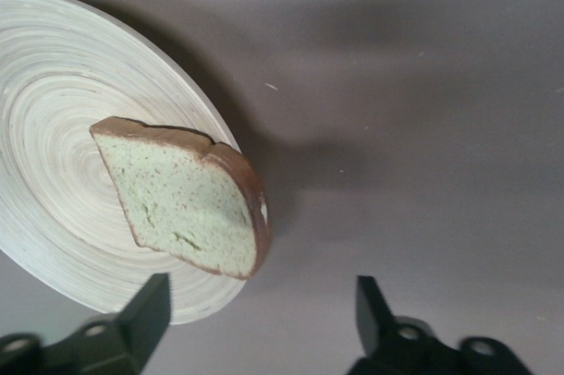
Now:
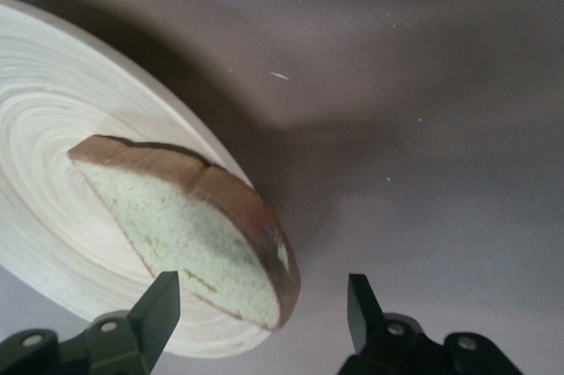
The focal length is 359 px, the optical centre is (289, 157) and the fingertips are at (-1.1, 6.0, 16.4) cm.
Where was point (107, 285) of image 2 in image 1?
[84, 258]
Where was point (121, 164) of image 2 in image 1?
[144, 137]
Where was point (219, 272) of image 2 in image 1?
[209, 229]
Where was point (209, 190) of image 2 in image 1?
[219, 156]
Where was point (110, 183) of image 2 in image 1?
[126, 153]
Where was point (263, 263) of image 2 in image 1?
[250, 214]
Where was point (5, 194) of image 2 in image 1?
[5, 164]
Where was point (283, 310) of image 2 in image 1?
[258, 256]
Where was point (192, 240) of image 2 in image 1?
[192, 201]
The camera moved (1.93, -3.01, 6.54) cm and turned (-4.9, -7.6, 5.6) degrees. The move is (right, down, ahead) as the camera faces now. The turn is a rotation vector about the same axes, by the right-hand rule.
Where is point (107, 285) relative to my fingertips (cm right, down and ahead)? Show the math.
In image 1: (84, 258)
Lens distortion: small
With the camera's turn undone = (84, 258) rotated by (4.9, 7.6, -5.6) degrees = (155, 236)
Disparity in y = 236 − 285 = -49 px
Pixels from centre = 236 − 157 = 79 px
Depth = (focal length × move down − pixels from centre × move ahead) / disparity = (359 × (-3.01) − 79 × 6.54) / (-49) = (-1080.59 − 516.66) / (-49) = -1597.25 / (-49) = 32.6 cm
Right of the camera ≈ -16.7 cm
Down from the camera ≈ 11.8 cm
From the fingertips = (right, down, depth) − fingertips = (-16.7, 11.8, 32.6) − (-1.1, 6.0, 16.4) = (-15.6, 5.8, 16.2) cm
Is that point where the fingertips would close? no
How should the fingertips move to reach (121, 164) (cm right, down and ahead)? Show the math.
In image 1: (144, 137)
Lens distortion: small
With the camera's turn undone = (144, 137) rotated by (4.9, 7.6, -5.6) degrees = (193, 119)
Disparity in x = 193 − 121 = 72 px
Pixels from centre = 193 − 289 = -96 px
Depth = (focal length × move right − pixels from centre × move ahead) / disparity = (359 × 1.93 − (-96) × 6.54) / 72 = (692.87 − (-627.84)) / 72 = 1320.71 / 72 = 18.3 cm
Right of the camera = (x − centre x) × depth / focal length = (121 − 289) × 18.3 / 359 = -8.6 cm
Down from the camera = (y − centre y) × depth / focal length = (164 − 157) × 18.3 / 359 = 0.4 cm
From the fingertips = (right, down, depth) − fingertips = (-8.6, 0.4, 18.3) − (-1.1, 6.0, 16.4) = (-7.5, -5.6, 1.9) cm
Is that point where the fingertips would close? no
